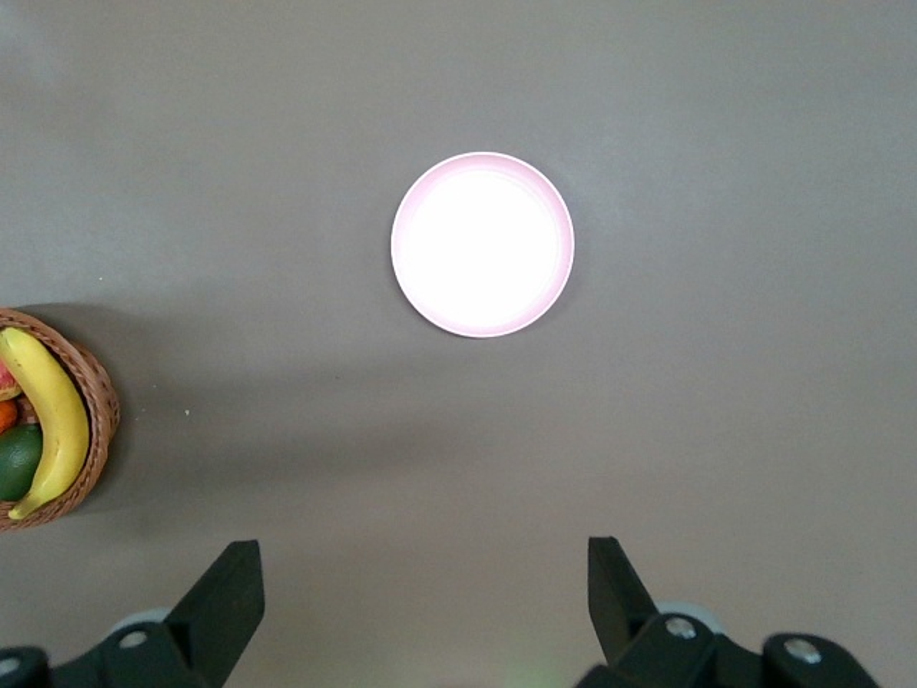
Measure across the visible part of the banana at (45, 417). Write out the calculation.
True span ≈ 17.1 cm
Opposite edges: (42, 344), (50, 500)
Apparent span = √((50 − 42)² + (500 − 344)²) = 156 px
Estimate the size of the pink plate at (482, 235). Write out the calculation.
True span ≈ 19.7 cm
Opposite edges: (417, 310), (548, 179)
Apparent span = √((548 − 417)² + (310 − 179)²) = 185 px
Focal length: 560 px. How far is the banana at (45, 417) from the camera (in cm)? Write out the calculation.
Distance = focal length × true span ÷ apparent span = 560 × 17.1 ÷ 156 = 61.4 cm
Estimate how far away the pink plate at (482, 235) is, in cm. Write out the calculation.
Distance = focal length × true span ÷ apparent span = 560 × 19.7 ÷ 185 = 59.6 cm
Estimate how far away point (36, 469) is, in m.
0.597
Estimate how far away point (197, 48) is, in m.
0.593
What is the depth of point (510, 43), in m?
0.588
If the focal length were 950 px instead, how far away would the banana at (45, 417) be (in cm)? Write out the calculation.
Distance = focal length × true span ÷ apparent span = 950 × 17.1 ÷ 156 = 104.1 cm
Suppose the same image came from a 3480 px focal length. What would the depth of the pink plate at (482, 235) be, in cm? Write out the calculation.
Distance = focal length × true span ÷ apparent span = 3480 × 19.7 ÷ 185 = 370.6 cm
